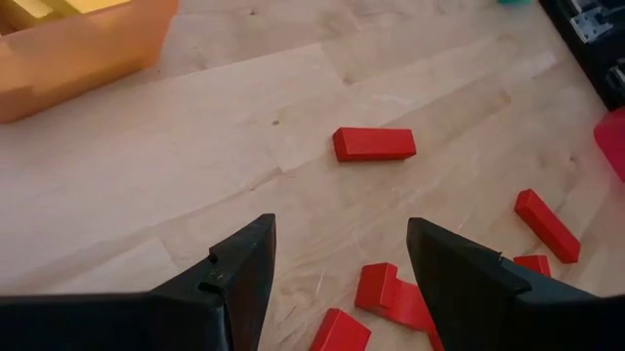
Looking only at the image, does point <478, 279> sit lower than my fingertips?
Yes.
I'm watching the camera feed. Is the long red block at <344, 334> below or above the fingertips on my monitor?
Below.
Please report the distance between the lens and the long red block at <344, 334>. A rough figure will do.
8 inches.
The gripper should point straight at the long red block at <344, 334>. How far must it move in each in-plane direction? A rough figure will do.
0 inches right, 4 inches down.
